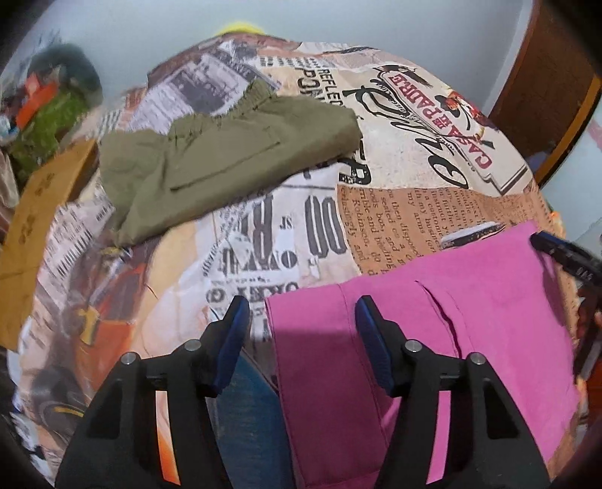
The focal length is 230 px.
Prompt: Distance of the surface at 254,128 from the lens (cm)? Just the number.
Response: 23.1

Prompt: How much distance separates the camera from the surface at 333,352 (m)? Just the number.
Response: 0.104

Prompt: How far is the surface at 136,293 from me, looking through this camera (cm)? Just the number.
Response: 16.8

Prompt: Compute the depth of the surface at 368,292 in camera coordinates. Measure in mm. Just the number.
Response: 128

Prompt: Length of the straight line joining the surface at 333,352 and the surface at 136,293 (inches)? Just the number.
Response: 7.0

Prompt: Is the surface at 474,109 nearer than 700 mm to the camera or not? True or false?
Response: True.

